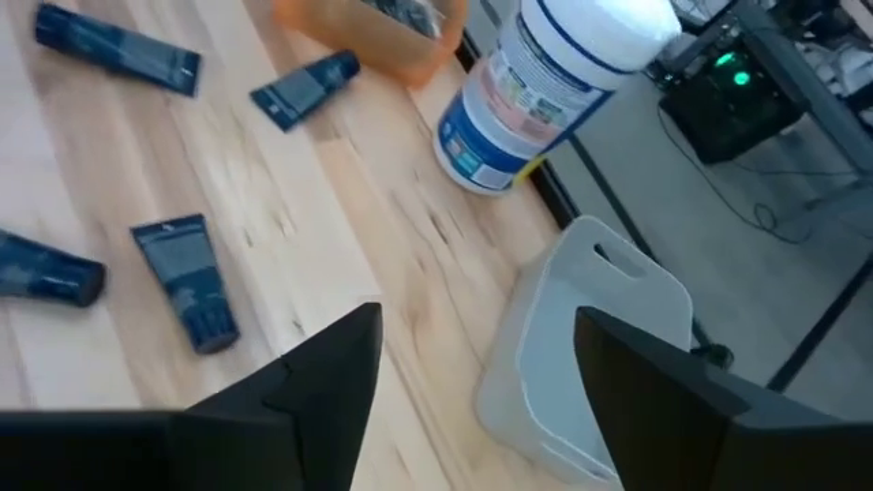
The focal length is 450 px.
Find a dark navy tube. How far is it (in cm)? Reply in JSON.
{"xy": [126, 52], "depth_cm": 33.5}
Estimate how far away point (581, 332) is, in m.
0.102
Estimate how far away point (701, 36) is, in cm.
266.5
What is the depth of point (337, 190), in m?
0.388
